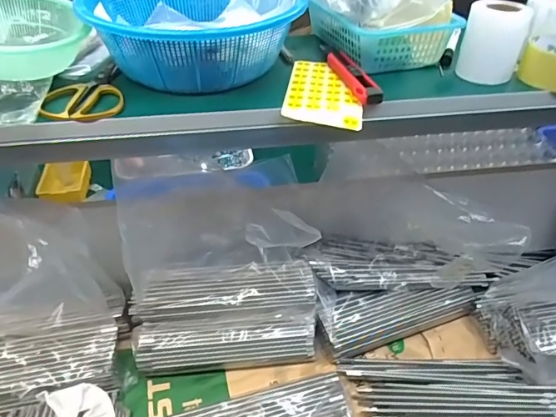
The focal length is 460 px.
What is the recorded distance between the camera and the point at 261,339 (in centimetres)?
75.6

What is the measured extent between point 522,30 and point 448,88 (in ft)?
0.358

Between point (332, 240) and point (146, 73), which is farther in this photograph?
point (332, 240)

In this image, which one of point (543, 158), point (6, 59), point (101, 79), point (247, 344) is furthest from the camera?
point (543, 158)

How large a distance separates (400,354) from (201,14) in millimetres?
640

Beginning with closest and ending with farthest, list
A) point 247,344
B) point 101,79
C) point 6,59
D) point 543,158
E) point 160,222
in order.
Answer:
point 6,59, point 101,79, point 160,222, point 247,344, point 543,158

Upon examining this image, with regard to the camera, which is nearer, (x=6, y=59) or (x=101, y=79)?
(x=6, y=59)

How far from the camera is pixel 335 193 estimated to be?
31.26 inches

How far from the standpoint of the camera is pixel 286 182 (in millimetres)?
784

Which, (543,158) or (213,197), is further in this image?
(543,158)

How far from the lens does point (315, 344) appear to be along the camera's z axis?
2.553 feet

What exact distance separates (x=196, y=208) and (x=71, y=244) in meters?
0.184

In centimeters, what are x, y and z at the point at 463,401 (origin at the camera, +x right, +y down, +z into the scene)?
(27.8, 28.9, 69.4)

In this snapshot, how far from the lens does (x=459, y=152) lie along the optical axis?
103.7 cm

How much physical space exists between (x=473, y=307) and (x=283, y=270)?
358 millimetres

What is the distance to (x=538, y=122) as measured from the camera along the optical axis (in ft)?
2.107

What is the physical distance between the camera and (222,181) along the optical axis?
702 mm

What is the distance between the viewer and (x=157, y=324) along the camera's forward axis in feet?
2.448

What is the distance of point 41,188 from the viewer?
3.587 ft

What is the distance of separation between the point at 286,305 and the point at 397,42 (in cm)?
42.7

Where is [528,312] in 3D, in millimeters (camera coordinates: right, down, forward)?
(395, 164, 730)

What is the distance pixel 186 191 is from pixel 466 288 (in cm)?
52.7

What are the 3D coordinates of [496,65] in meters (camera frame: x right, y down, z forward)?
(0.287, -0.187, 0.607)
